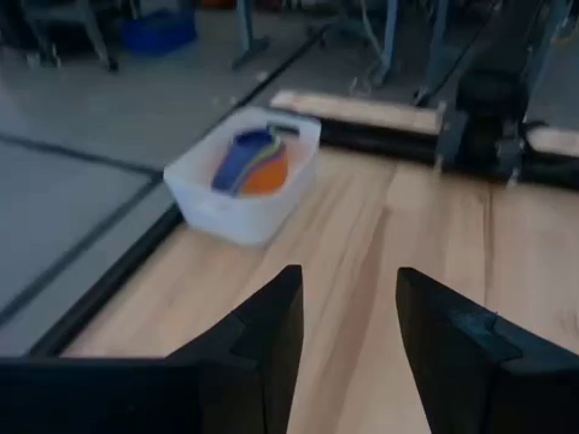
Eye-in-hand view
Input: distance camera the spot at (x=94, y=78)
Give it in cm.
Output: Somewhere near 326.5 cm.
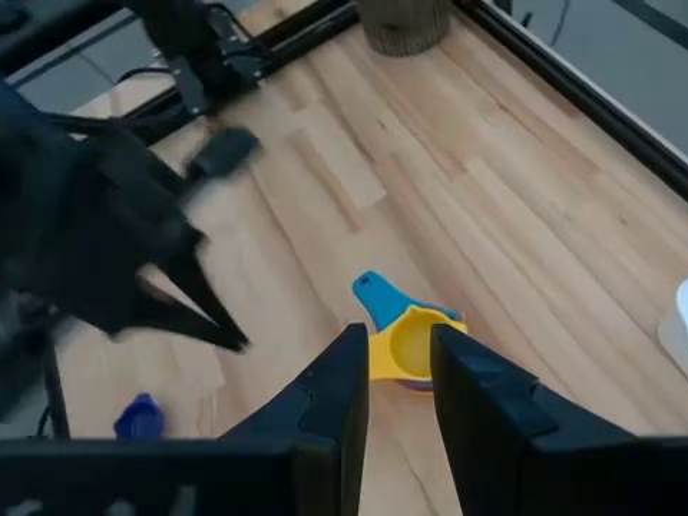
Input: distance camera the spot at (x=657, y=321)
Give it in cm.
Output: Somewhere near 43.2 cm.
